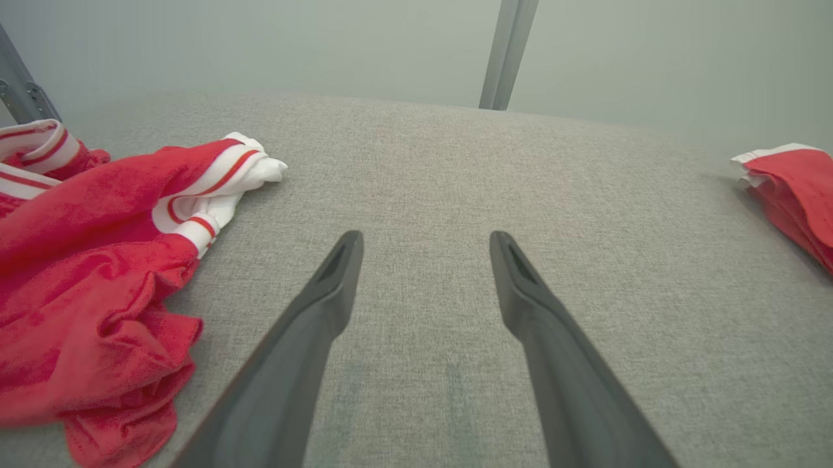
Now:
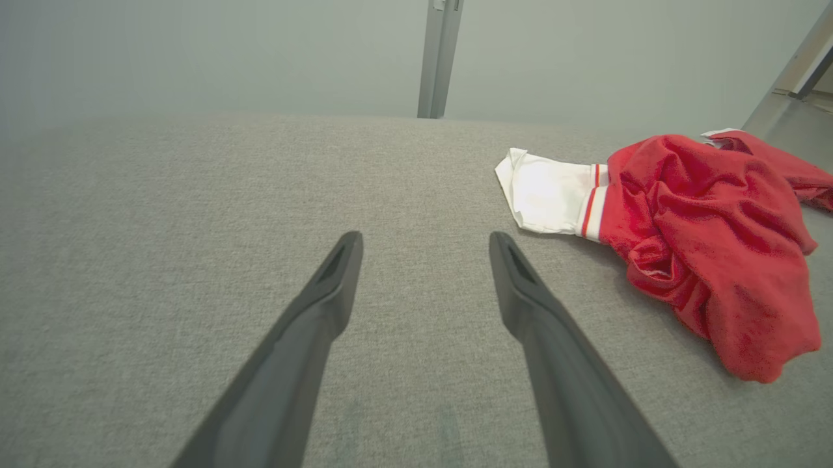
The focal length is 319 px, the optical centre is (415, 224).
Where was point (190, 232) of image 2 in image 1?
[251, 219]
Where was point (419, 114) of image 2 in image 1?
[481, 106]
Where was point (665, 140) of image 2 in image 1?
[822, 157]
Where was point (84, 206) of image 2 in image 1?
hidden
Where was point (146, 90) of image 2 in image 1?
[210, 67]
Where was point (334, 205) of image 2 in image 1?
[406, 202]
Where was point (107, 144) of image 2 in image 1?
[170, 117]
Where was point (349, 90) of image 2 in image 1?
[409, 77]
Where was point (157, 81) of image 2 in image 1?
[221, 59]
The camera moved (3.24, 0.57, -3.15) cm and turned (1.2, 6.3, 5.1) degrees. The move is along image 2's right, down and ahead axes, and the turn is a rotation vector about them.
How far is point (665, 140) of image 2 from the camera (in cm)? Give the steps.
In image 1: (822, 157)
Lens distortion: too large to triangulate
Estimated depth ≈ 23.0 cm
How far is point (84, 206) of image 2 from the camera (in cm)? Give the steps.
In image 1: hidden, so can't triangulate
Estimated depth ≈ 22.7 cm
